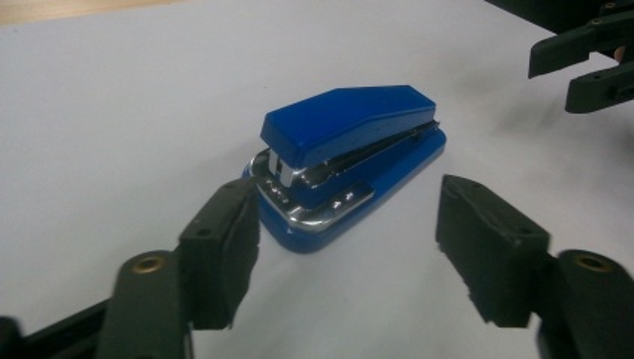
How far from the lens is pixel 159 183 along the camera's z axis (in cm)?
16.3

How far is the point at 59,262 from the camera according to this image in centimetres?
13.0

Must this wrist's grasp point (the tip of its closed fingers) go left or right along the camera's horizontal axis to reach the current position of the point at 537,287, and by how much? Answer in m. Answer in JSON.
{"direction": "right", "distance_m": 0.038}

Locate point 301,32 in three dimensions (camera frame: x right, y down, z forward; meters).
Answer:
(-0.015, -0.134, 0.295)

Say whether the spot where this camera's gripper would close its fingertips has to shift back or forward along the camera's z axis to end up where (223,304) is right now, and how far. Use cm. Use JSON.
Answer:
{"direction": "back", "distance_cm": 4.6}

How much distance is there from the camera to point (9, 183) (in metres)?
0.148

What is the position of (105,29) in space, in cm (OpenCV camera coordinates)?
(-15.9, -11.3, 24.2)

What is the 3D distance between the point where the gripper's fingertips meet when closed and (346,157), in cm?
5.1

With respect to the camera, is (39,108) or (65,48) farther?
(65,48)

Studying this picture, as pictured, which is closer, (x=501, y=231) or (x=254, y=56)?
(x=501, y=231)

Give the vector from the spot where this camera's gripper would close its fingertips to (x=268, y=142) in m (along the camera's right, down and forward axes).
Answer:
(-0.029, -0.022, 0.017)

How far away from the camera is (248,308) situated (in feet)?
0.433

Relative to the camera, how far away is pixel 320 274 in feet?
0.482

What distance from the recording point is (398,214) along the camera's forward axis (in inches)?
7.00

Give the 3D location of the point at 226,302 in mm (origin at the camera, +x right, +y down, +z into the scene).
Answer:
(-19, 26, 69)

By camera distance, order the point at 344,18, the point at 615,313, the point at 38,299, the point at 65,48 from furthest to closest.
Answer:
the point at 344,18 > the point at 65,48 > the point at 38,299 > the point at 615,313

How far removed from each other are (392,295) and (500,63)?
29.1cm

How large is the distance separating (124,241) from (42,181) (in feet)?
0.176

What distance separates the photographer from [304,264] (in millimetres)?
149

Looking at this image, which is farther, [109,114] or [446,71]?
[446,71]

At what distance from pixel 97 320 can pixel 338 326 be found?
9.6 cm

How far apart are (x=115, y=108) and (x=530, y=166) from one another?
274 millimetres

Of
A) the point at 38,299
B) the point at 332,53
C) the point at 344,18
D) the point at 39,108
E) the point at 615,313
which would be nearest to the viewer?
the point at 615,313

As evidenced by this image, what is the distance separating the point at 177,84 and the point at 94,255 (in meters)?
0.125

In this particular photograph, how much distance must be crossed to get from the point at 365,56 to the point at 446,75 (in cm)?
7.5

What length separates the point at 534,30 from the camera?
1.351 feet

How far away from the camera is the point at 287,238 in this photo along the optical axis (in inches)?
5.85
